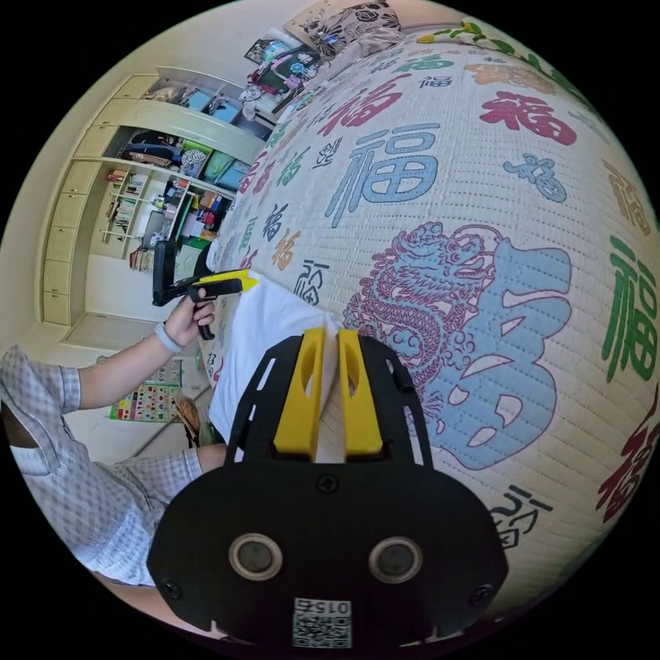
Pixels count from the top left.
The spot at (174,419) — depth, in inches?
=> roughly 50.2 inches
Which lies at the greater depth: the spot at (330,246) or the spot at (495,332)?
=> the spot at (330,246)
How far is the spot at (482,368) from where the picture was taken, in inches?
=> roughly 4.2 inches
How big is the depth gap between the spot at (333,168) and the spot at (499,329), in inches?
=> roughly 5.3 inches
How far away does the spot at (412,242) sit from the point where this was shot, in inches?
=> roughly 5.8 inches
